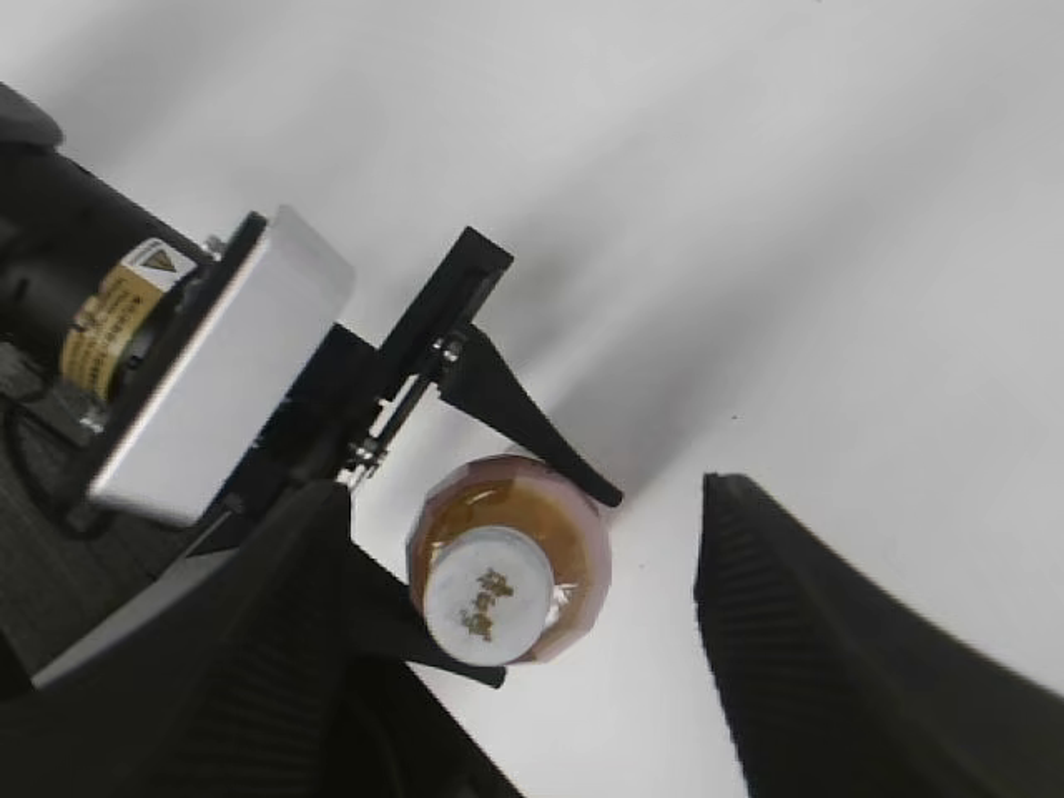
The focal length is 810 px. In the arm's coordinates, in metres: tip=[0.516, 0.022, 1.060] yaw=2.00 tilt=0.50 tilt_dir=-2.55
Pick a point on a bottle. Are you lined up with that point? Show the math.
Bottle: at (507, 549)
Where the gripper would land: (557, 478)
Error right in the picture: about -0.010 m
Error up in the picture: about -0.013 m
Picture right, in the arm's axes = (cos(yaw), sin(yaw)) = (cos(2.00), sin(2.00)) = (-0.416, 0.909)
Picture up, in the arm's axes = (-sin(yaw), cos(yaw)) = (-0.909, -0.416)
Move = error right * picture right + error up * picture up = -0.010 * (-0.416, 0.909) + (-0.013) * (-0.909, -0.416) = (0.016, -0.004) m
New position = tip + move = (0.516, 0.022) + (0.016, -0.004) = (0.532, 0.018) m
Distance to move = sqrt(0.016^2 + (-0.004)^2) = 0.016 m
Lined up (within 0.02 m)? 0.016 < 0.02, so yes
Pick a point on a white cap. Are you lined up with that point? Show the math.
White cap: at (489, 589)
Where the gripper would land: (557, 478)
Error right in the picture: about -0.014 m
Error up in the picture: about -0.022 m
Picture right, in the arm's axes = (cos(yaw), sin(yaw)) = (cos(2.00), sin(2.00)) = (-0.416, 0.909)
Picture up, in the arm's axes = (-sin(yaw), cos(yaw)) = (-0.909, -0.416)
Move = error right * picture right + error up * picture up = -0.014 * (-0.416, 0.909) + (-0.022) * (-0.909, -0.416) = (0.026, -0.004) m
New position = tip + move = (0.516, 0.022) + (0.026, -0.004) = (0.542, 0.018) m
Distance to move = sqrt(0.026^2 + (-0.004)^2) = 0.026 m
Lined up (within 0.02 m)? 0.026 >= 0.02, so no
